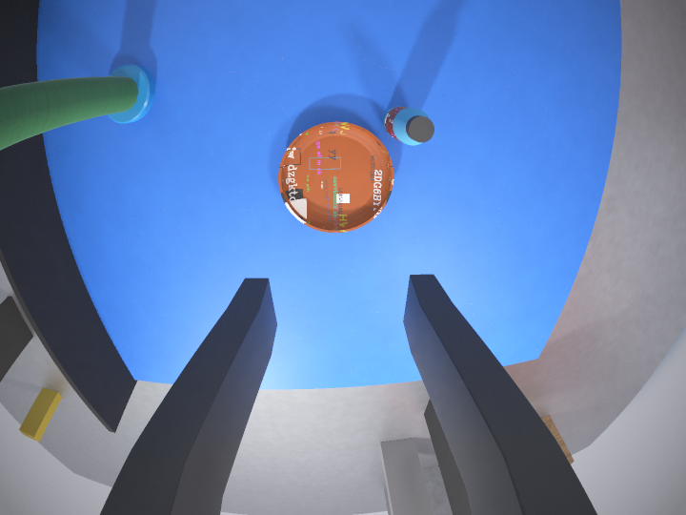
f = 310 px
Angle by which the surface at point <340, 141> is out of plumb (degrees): 90
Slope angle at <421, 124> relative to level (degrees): 0
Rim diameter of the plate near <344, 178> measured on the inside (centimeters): 15.4
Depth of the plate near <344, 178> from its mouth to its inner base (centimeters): 1.5
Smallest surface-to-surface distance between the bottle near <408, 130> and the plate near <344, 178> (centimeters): 1.6
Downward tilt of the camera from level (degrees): 61
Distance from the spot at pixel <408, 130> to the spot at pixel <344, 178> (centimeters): 14.0
